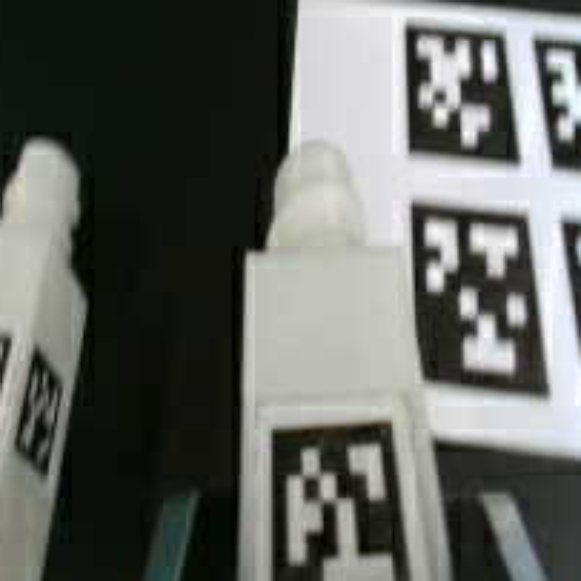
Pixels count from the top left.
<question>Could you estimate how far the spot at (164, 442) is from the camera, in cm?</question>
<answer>~16.1 centimetres</answer>
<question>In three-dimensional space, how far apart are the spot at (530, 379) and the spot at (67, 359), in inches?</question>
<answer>~6.6 inches</answer>
